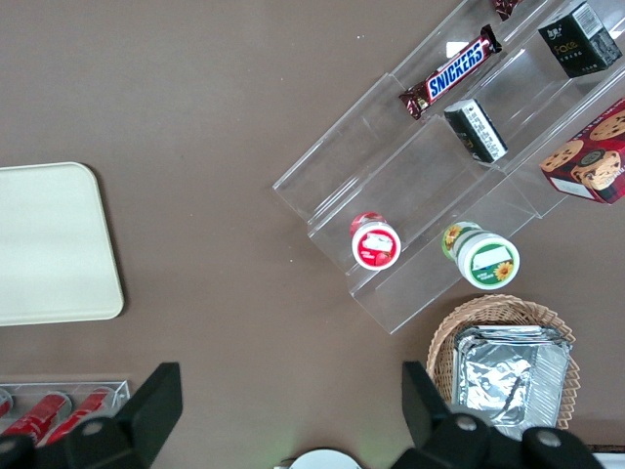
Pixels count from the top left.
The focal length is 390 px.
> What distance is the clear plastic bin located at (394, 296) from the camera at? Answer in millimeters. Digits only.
562
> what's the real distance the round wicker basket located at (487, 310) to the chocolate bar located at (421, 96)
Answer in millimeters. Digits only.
356
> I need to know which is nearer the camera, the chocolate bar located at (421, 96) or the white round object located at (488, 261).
white round object
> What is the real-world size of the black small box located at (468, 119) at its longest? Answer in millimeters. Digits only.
78
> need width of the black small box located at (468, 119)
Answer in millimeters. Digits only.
38
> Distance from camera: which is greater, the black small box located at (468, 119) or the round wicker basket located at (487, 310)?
round wicker basket
